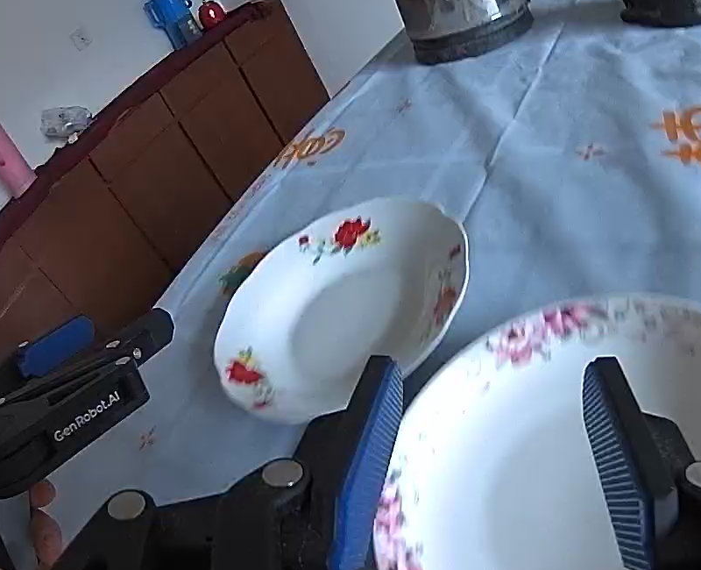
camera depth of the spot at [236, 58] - 2.207 metres
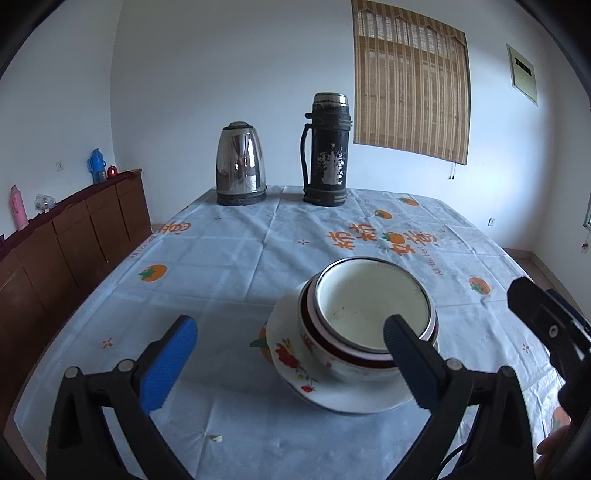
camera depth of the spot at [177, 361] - 0.084 metres
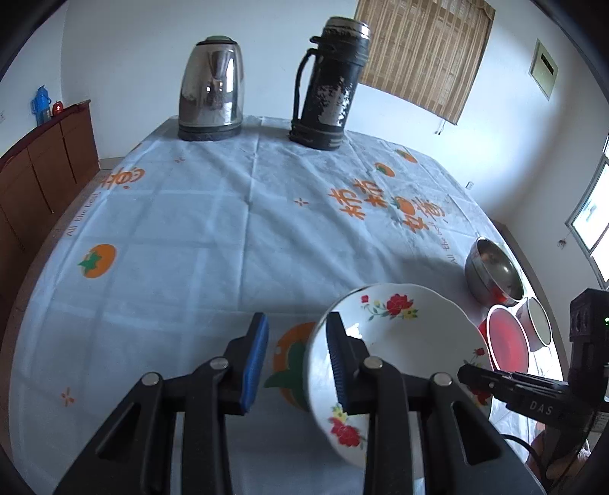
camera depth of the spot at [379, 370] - 0.072 metres
